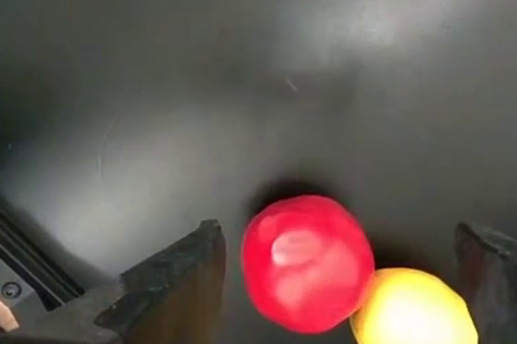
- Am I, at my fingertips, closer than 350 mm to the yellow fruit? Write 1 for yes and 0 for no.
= 1
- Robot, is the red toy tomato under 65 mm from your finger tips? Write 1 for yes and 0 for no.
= 0
